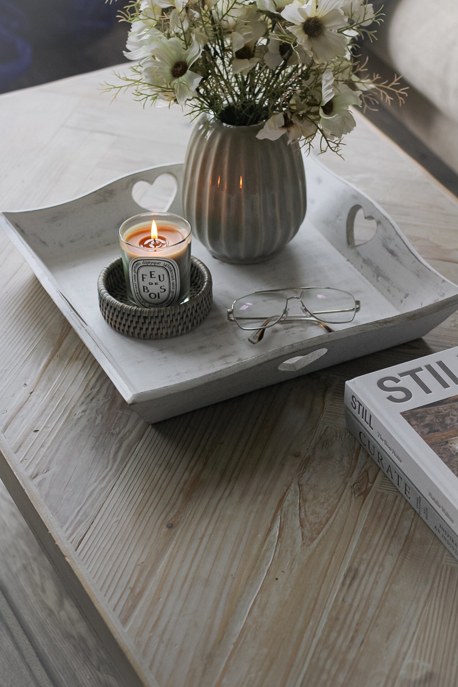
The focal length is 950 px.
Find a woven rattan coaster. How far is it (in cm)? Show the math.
Position in the image: (153, 315)
Endpoints: (100, 304), (211, 306)
Size in the image = √((211 - 100)² + (306 - 304)²) = 111 px
True size ≈ 11.4 cm
Depth = focal length × true size / size in the image = 950 × 11.4 / 111 = 97.6 cm
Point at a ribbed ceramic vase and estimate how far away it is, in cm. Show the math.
Position in the image: (242, 191)
Endpoints: (209, 116), (266, 257)
Size in the image = √((266 - 209)² + (257 - 116)²) = 152 px
True size ≈ 16.2 cm
Depth = focal length × true size / size in the image = 950 × 16.2 / 152 = 101.2 cm
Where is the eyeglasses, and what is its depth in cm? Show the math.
Position in the image: (278, 308)
Endpoints: (227, 314), (360, 304)
Size in the image = √((360 - 227)² + (314 - 304)²) = 133 px
True size ≈ 14.2 cm
Depth = focal length × true size / size in the image = 950 × 14.2 / 133 = 101.4 cm
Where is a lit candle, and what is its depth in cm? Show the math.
Position in the image: (156, 259)
Endpoints: (153, 212), (159, 305)
Size in the image = √((159 - 153)² + (305 - 212)²) = 93 px
True size ≈ 9.3 cm
Depth = focal length × true size / size in the image = 950 × 9.3 / 93 = 95.0 cm
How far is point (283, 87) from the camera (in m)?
0.937
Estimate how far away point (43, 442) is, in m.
0.911
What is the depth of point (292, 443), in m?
0.914
